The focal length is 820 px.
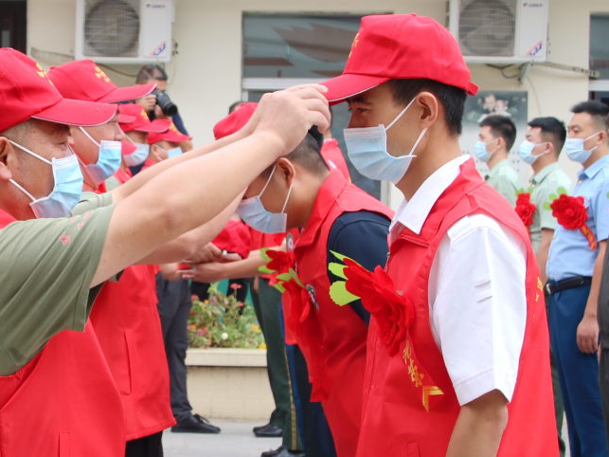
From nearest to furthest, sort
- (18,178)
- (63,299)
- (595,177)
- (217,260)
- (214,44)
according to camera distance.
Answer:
(63,299) < (18,178) < (217,260) < (595,177) < (214,44)

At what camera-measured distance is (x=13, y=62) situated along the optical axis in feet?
6.21

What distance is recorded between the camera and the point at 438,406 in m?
1.69

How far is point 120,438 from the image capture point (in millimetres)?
2028

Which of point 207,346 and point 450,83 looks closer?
point 450,83

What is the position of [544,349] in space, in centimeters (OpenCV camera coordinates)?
(52, 26, 177)

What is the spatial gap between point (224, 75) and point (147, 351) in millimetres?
6580

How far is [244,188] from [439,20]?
8.00 m

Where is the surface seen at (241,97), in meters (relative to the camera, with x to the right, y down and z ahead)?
(-0.72, -1.48, 9.29)

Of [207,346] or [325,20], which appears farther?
[325,20]

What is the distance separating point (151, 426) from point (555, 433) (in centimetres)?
153

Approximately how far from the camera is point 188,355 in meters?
7.11

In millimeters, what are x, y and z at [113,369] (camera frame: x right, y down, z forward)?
(-675, 496, 2870)

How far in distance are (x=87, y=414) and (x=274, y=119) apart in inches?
31.9

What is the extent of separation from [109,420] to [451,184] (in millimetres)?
989

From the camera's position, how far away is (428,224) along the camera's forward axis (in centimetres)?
177

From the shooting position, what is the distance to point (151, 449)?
2893mm

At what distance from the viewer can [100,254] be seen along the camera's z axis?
155cm

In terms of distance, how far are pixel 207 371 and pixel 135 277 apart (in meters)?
4.33

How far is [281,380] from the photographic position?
6370 millimetres

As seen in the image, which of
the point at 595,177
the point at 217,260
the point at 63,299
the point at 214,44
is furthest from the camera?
the point at 214,44

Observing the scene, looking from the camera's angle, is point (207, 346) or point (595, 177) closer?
point (595, 177)

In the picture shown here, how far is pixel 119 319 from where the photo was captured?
291 centimetres
